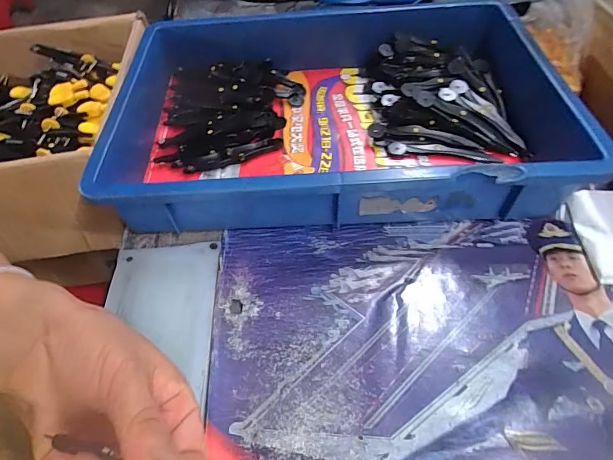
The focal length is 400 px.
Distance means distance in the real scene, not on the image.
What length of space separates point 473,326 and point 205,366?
8.35 inches

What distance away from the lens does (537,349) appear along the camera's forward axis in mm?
317

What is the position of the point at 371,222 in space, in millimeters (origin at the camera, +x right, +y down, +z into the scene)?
(60, -7, 381)

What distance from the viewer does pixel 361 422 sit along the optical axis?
11.35 inches

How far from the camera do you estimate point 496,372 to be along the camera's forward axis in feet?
1.010

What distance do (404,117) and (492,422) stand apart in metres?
0.290

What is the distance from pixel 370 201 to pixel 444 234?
81 mm

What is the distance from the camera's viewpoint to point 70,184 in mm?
376

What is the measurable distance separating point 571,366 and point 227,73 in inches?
17.22

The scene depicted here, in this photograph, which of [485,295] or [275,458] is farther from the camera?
[485,295]

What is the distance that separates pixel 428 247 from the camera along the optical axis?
37.1cm

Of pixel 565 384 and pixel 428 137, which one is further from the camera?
pixel 428 137

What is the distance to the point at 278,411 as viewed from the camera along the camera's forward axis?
0.294 metres

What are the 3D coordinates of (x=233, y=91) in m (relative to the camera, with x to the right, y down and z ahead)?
(-0.085, -0.161, 0.457)

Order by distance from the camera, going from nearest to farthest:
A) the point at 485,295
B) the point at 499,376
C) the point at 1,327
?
the point at 1,327, the point at 499,376, the point at 485,295

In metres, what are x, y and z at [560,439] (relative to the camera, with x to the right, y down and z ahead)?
(0.166, 0.138, 0.281)

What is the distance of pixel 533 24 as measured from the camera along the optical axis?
1.509 feet

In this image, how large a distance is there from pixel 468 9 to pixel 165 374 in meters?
0.507

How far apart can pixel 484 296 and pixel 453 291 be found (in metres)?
0.025

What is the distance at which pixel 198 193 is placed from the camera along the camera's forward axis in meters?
0.318

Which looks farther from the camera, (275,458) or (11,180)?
(11,180)

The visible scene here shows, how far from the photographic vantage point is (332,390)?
0.303 m

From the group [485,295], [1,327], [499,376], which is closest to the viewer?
[1,327]
